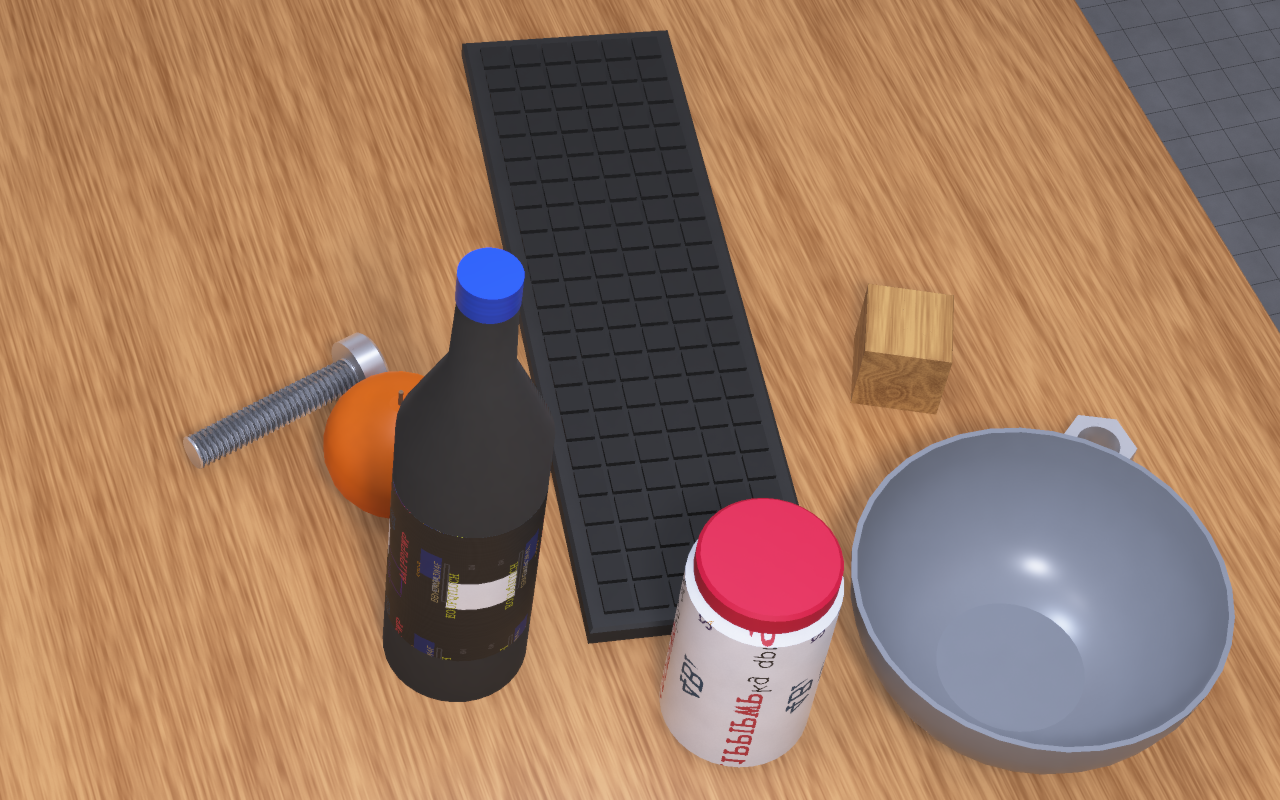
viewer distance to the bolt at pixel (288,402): 153 centimeters
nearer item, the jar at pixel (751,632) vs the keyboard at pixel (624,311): the jar
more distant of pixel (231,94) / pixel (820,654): pixel (231,94)
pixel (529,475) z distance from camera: 131 centimeters
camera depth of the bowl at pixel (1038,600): 152 centimeters
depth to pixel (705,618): 135 centimeters
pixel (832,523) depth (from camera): 155 centimeters
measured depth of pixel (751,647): 135 centimeters
